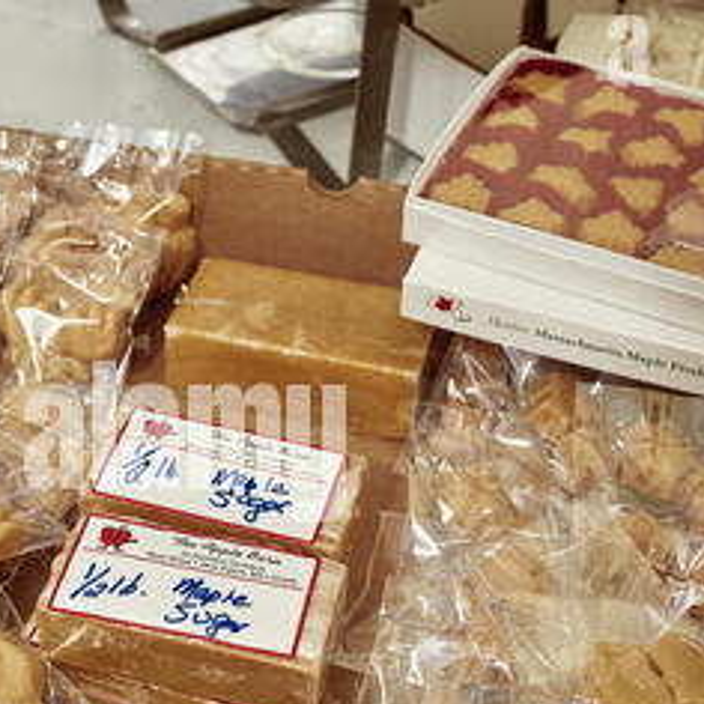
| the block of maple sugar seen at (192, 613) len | 0.099 metres. |
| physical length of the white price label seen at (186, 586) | 0.084 metres. |
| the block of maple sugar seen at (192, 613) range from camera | 0.603 metres. |
